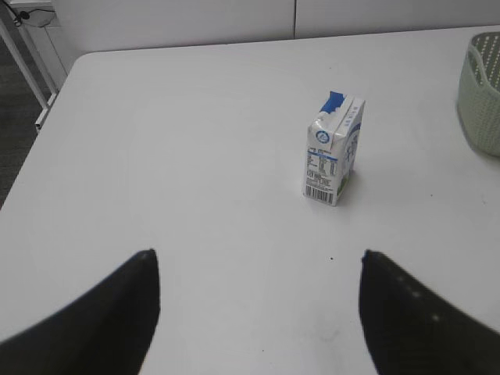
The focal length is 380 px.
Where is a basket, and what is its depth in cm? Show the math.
Position in the image: (480, 121)
Edges: (478, 34), (478, 148)
Apparent span = 148 - 34 = 114 px
True span ≈ 14.4 cm
Distance = focal length * true span / apparent span = 380 * 14.4 / 114 = 48.0 cm
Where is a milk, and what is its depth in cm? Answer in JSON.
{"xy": [333, 130], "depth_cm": 34.6}
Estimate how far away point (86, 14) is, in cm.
65.2
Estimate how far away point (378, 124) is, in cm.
53.2
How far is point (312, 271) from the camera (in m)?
0.384
